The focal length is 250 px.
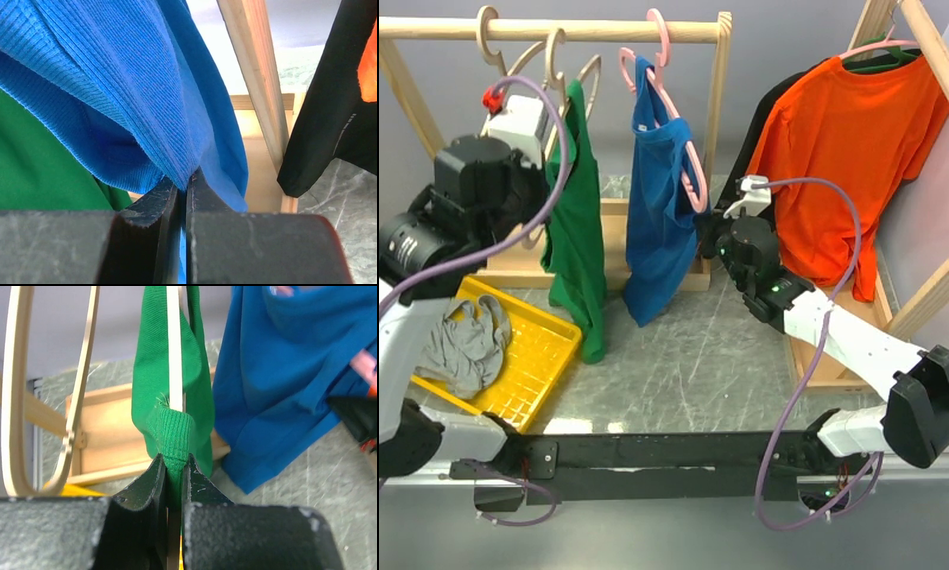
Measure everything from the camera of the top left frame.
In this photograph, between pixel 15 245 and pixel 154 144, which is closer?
pixel 15 245

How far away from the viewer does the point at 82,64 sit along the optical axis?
8.2cm

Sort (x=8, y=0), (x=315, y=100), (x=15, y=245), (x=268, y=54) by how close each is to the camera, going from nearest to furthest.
(x=15, y=245) → (x=8, y=0) → (x=268, y=54) → (x=315, y=100)

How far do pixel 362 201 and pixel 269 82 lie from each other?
23.9cm

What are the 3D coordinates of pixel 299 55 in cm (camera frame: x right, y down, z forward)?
(22.1, -17.2, 48.0)

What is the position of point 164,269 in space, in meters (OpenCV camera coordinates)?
(-0.006, 0.034, 0.066)

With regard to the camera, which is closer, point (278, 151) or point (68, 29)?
point (68, 29)

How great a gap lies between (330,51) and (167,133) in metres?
0.171

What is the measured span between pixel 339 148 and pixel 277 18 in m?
0.277

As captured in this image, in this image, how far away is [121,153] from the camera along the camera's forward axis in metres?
0.151

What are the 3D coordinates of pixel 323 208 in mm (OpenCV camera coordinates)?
(188, 93, 338)

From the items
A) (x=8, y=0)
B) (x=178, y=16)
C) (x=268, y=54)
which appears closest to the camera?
(x=8, y=0)

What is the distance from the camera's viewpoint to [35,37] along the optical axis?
8.0 cm

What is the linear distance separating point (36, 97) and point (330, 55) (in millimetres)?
212

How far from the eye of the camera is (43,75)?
0.090 m

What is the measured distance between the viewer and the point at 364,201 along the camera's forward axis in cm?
32.1

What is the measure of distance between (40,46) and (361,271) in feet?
1.249

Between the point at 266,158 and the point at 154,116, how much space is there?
33.4 cm

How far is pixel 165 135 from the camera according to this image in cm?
10.5

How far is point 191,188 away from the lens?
3.99 inches

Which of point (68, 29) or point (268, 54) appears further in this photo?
point (268, 54)

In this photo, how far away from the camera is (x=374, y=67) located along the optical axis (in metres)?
0.132

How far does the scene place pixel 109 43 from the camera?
0.296 ft
